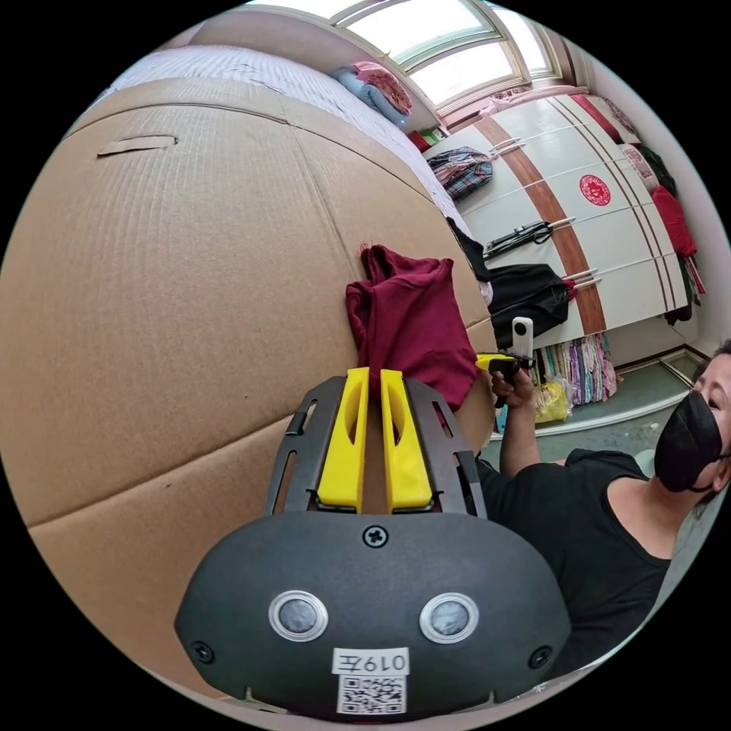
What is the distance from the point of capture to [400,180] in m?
0.603

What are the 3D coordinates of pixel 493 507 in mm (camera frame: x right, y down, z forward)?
(273, 298, 368)

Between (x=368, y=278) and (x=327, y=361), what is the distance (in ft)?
0.510

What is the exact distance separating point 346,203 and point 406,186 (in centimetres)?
51.3

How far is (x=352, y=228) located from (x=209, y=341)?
290mm

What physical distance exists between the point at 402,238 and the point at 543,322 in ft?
7.172

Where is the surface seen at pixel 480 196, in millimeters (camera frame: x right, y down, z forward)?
(1317, -2084, 1842)

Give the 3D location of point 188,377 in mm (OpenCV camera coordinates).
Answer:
(-135, 4, 127)

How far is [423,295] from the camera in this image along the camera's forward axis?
33.4 cm

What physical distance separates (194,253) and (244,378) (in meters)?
0.128

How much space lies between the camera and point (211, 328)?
0.478ft

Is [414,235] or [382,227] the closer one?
[382,227]

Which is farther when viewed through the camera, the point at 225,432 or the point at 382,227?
the point at 382,227

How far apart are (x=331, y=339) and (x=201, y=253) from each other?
6.41 inches

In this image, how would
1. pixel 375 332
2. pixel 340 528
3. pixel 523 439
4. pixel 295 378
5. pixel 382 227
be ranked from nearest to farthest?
pixel 340 528
pixel 295 378
pixel 375 332
pixel 382 227
pixel 523 439

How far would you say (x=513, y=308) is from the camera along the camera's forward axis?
73.53 inches

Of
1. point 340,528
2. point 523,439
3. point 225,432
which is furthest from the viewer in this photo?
point 523,439

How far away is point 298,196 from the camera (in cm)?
24.2

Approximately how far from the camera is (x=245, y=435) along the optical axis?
0.492 feet

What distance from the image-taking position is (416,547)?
1.74 inches

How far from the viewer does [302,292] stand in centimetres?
21.9

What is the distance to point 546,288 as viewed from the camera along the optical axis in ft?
5.423

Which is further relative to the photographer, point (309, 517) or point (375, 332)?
point (375, 332)
